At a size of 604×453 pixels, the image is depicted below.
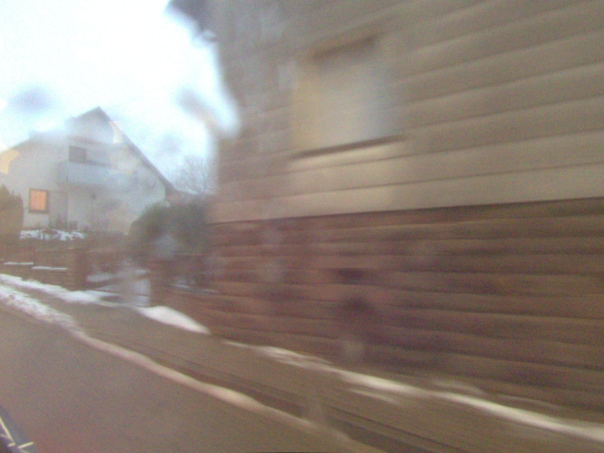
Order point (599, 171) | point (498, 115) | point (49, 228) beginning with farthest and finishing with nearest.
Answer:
point (49, 228), point (498, 115), point (599, 171)

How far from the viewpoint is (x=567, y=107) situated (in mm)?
3238

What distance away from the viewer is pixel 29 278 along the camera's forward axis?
437 inches

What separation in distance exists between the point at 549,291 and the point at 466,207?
3.17 ft

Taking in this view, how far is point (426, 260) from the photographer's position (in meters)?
3.79

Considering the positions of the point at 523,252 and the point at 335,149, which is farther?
the point at 335,149

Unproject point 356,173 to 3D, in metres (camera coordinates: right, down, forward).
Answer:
(0.60, -0.57, 4.16)

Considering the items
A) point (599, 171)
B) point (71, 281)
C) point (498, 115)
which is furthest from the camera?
point (71, 281)

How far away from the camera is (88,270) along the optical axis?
918cm

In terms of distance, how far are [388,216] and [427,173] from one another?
57 cm

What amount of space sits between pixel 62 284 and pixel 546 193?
1065cm

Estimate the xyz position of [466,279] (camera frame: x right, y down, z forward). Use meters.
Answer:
(1.54, 0.48, 3.55)

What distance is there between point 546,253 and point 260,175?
3166 mm

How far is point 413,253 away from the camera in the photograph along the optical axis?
3.85m

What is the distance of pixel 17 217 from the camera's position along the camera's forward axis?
608 inches

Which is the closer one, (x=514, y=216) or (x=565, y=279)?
(x=565, y=279)

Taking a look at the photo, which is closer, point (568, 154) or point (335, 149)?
point (568, 154)

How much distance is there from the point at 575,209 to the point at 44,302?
31.4 feet

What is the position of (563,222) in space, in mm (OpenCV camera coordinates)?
(2216, -35, 3246)

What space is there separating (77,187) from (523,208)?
78.9 ft

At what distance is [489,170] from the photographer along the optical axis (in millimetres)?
3529

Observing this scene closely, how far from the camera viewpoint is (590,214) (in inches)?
125

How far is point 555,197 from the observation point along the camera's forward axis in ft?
10.8
